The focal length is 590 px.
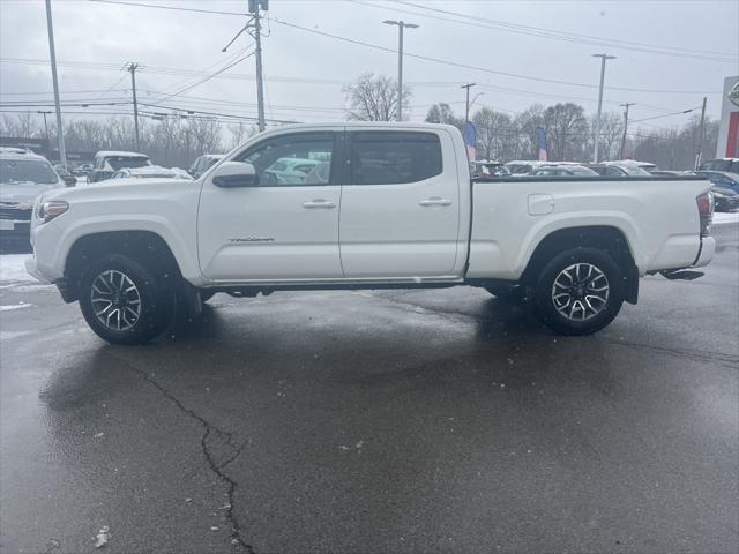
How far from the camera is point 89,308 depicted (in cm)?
560

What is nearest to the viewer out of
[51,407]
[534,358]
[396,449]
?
[396,449]

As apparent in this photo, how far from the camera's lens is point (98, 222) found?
5383 millimetres

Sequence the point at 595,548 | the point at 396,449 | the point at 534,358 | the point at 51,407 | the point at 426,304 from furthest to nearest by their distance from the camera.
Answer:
the point at 426,304 → the point at 534,358 → the point at 51,407 → the point at 396,449 → the point at 595,548

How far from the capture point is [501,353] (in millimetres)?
5430

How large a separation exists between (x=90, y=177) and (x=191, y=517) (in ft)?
81.5

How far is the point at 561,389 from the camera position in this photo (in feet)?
15.0

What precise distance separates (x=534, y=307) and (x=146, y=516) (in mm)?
4087

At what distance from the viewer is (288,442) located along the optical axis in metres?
3.71

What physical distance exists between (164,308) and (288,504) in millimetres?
3152

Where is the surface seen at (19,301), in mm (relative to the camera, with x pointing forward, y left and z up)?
(7836, 4646, -329)

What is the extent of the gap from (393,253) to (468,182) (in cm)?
95

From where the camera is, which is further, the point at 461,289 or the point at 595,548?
the point at 461,289

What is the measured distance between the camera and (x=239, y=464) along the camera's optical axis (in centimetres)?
345

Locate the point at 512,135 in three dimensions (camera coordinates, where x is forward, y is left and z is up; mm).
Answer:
(77250, -18640, 18489)

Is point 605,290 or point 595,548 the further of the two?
point 605,290

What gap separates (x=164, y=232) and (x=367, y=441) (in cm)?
291

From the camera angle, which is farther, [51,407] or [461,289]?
[461,289]

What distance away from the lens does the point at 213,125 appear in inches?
2995

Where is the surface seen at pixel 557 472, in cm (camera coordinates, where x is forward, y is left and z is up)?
(333, -106, -110)

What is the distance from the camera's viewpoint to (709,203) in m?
5.77

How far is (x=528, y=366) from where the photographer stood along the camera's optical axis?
16.7 ft

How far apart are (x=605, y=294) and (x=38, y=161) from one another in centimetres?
1325
